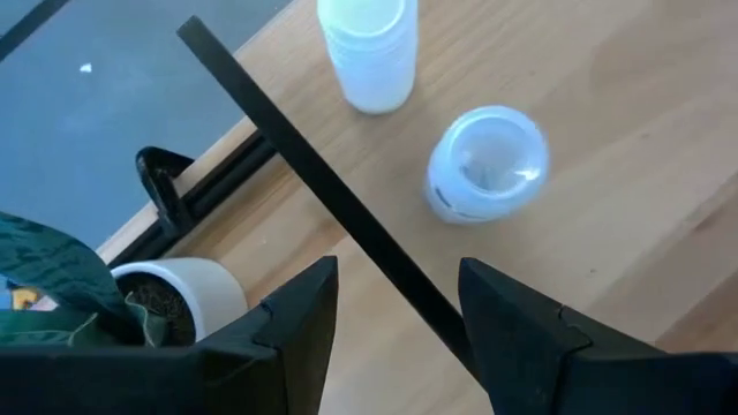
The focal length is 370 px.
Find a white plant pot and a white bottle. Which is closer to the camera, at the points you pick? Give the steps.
White plant pot: pixel (211, 292), depth ≈ 27.3 cm
White bottle: pixel (370, 27), depth ≈ 11.2 cm
Depths: 11.2 < 27.3
Closer to the camera: white bottle
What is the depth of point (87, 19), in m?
1.309
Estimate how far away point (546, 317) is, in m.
0.069
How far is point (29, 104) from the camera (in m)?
1.311
